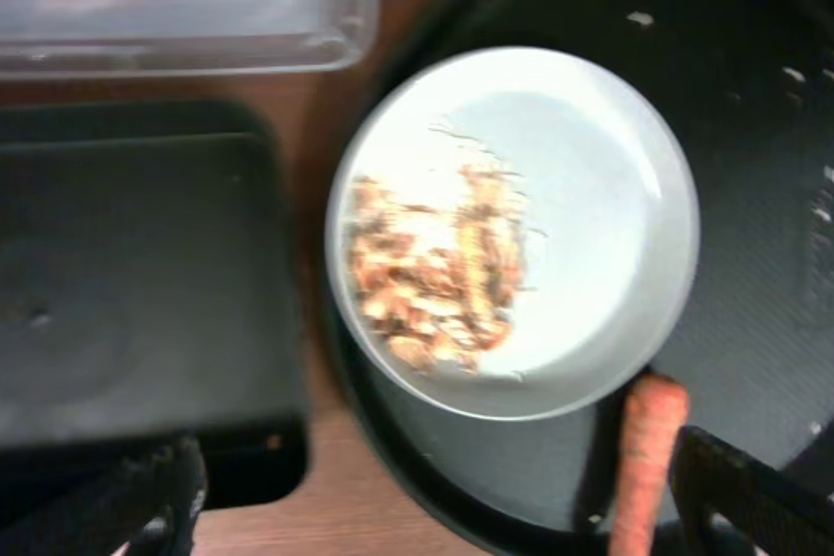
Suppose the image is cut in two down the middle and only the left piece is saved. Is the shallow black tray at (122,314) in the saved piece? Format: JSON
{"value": "yes"}
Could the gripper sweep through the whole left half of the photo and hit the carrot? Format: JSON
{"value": "no"}
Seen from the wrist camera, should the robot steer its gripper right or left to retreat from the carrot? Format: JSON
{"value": "left"}
